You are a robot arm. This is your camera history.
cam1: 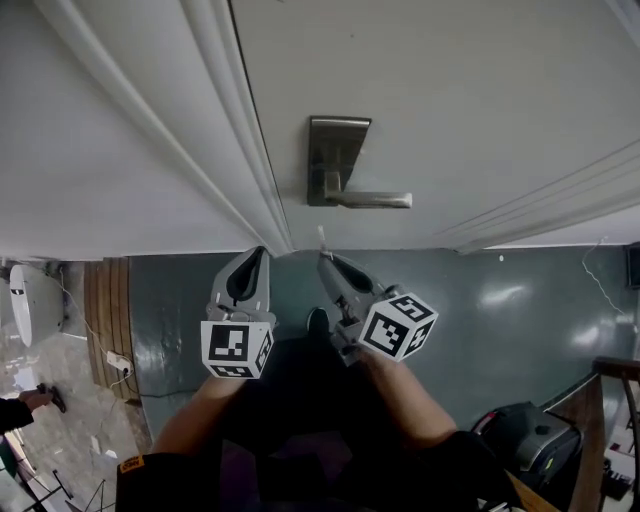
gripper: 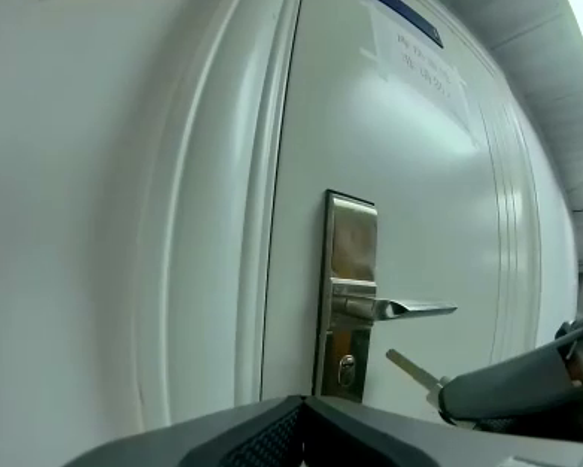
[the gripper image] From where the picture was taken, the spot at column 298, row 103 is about 26.6 centimetres away.
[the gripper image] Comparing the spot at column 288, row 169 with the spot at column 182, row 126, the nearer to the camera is the spot at column 182, row 126.
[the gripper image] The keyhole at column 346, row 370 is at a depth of 21.6 centimetres.
